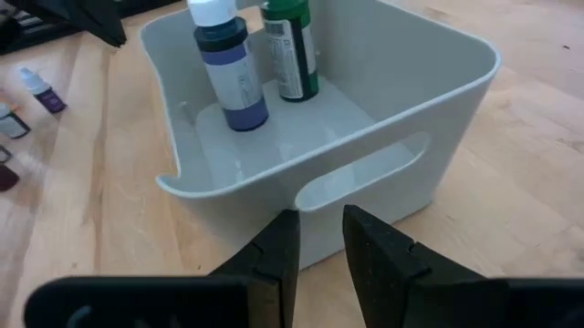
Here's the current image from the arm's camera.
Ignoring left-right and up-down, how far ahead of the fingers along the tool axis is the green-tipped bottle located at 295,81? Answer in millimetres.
~147 mm.

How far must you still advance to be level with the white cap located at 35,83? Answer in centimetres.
~20.8 cm.

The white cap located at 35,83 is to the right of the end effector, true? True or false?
False.

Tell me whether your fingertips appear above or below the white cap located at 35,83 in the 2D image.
Below.

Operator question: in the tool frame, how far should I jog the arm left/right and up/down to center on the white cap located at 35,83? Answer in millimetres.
Left: 270 mm and up: 30 mm.

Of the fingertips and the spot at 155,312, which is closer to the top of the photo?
The fingertips.

